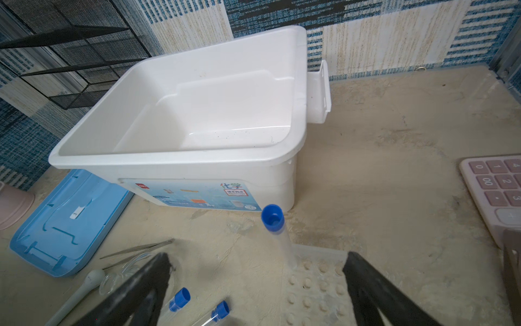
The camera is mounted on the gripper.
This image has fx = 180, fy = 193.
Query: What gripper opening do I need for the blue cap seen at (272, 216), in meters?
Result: About 0.015 m.
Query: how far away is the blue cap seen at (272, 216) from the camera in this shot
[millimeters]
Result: About 131 mm.
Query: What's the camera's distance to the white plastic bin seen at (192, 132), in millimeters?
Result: About 455 mm.
